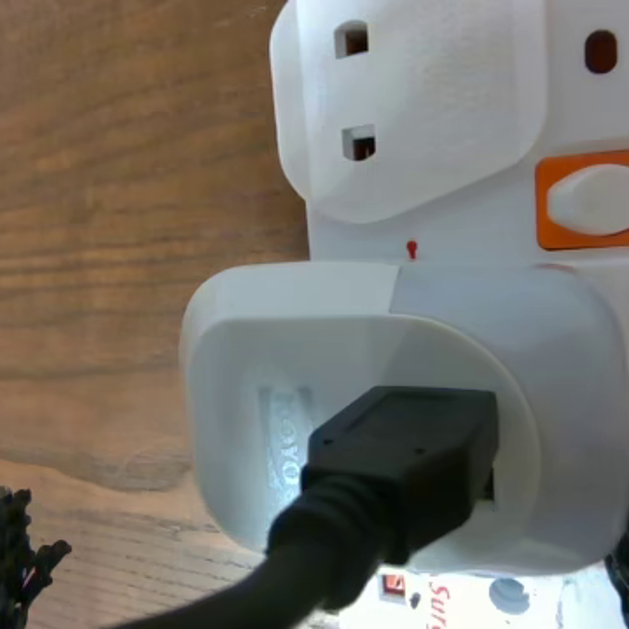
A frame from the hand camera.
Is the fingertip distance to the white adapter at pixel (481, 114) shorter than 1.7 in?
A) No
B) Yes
A
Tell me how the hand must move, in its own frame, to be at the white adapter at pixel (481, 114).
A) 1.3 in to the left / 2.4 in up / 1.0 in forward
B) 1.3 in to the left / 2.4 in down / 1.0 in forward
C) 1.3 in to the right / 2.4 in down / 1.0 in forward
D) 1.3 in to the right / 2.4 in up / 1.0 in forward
D
